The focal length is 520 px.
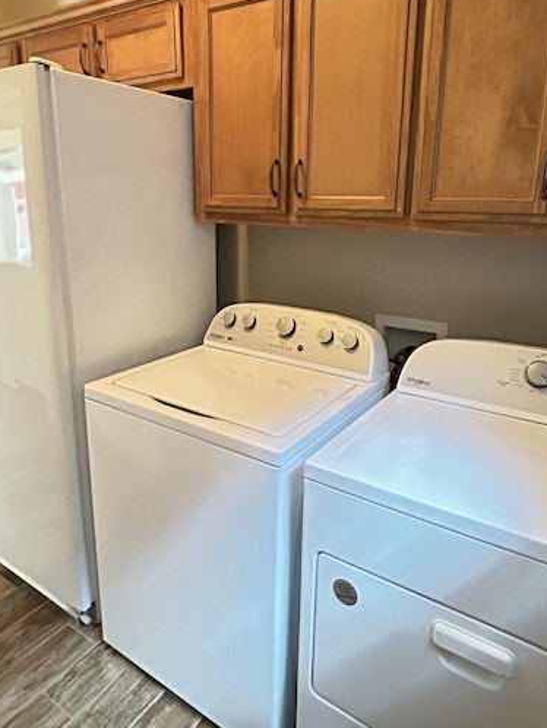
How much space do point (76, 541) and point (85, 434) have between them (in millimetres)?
359

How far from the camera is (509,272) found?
5.24 feet

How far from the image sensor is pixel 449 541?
3.15 feet

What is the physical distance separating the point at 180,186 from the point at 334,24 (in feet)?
2.35

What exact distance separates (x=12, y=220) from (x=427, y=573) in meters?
1.39

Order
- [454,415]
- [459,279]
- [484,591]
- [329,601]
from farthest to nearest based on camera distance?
[459,279], [454,415], [329,601], [484,591]

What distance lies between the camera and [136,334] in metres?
1.76

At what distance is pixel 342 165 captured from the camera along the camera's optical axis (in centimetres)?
145

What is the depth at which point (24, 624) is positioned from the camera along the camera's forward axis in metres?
1.89

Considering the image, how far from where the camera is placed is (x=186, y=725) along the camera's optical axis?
1.57 metres

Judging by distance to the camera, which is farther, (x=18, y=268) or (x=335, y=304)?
(x=335, y=304)

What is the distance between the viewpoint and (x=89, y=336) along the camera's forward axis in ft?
5.25

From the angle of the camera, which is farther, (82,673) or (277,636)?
(82,673)

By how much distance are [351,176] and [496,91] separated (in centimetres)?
42

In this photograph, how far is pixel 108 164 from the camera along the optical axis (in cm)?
152

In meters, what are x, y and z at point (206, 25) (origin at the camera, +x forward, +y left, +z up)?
(1.57, 0.21, 1.08)

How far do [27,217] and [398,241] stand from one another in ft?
3.83

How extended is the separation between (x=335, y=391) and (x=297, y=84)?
2.94 feet

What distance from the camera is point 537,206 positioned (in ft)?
3.97

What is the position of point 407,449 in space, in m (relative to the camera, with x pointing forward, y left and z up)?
(1.19, -0.30, -0.18)

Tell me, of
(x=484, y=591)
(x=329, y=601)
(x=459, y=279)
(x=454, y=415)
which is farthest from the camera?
(x=459, y=279)

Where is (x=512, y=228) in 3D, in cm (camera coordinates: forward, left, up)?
(126, -59, 34)
